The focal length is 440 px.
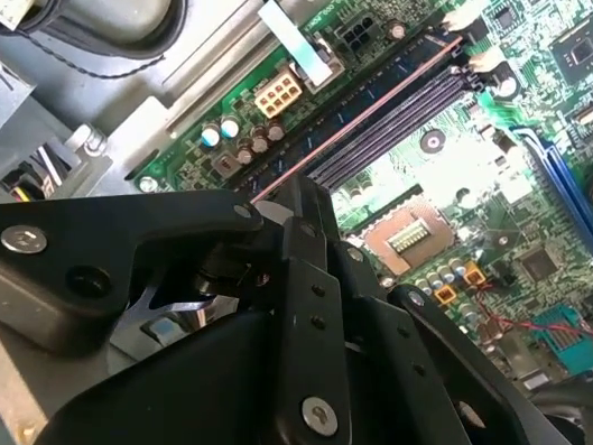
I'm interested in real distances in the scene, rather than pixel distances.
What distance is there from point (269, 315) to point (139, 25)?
6.31 inches

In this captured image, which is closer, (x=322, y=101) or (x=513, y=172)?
(x=322, y=101)

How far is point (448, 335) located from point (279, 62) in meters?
0.131

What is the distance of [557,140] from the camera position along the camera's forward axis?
21.2 cm

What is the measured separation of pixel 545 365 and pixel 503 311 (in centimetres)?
3.6

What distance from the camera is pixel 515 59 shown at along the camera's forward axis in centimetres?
19.1

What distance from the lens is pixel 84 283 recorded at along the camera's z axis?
0.070m

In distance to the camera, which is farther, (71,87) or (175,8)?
(71,87)

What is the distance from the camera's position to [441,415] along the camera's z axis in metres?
0.074

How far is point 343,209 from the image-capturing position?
22.6 cm

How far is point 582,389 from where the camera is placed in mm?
221

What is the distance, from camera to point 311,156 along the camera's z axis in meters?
0.173

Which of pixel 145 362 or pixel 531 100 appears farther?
pixel 531 100

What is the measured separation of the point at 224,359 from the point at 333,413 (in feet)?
0.067

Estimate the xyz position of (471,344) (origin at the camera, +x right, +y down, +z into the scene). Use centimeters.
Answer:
(4.2, 2.9, 10.7)

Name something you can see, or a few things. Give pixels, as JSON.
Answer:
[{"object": "ram", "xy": [379, 104]}]

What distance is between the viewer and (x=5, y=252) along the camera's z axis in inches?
2.54

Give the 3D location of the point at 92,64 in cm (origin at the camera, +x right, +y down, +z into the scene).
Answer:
(-9.3, -7.2, 19.7)
